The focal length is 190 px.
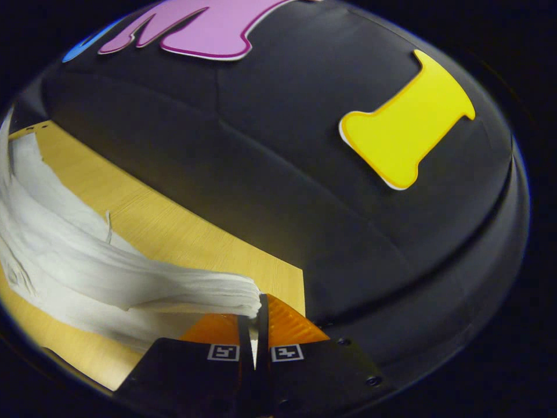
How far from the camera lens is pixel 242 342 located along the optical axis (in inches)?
2.58

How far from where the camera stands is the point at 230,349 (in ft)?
0.181

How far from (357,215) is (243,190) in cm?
21.9

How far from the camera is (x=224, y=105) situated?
221 millimetres

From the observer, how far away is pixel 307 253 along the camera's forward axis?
423 mm

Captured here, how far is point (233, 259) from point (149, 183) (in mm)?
261

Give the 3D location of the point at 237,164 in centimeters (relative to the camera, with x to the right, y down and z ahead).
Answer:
(-6.6, -8.3, 28.7)

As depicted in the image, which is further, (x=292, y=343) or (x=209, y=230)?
(x=209, y=230)

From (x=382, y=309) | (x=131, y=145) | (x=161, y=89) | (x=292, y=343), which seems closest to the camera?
(x=292, y=343)

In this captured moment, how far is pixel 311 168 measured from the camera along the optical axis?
0.281 m

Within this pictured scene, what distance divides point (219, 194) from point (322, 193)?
0.609 ft

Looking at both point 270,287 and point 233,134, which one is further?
point 270,287

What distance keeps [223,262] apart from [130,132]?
342 mm

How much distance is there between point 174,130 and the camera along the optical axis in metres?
0.246

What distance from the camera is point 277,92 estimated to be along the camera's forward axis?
0.671 ft

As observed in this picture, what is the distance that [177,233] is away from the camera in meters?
0.304

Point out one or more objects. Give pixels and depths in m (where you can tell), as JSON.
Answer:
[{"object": "table", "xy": [170, 220], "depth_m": 0.315}, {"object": "trousers", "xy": [71, 256]}]

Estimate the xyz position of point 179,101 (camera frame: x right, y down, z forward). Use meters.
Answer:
(-0.146, -0.194, 0.214)
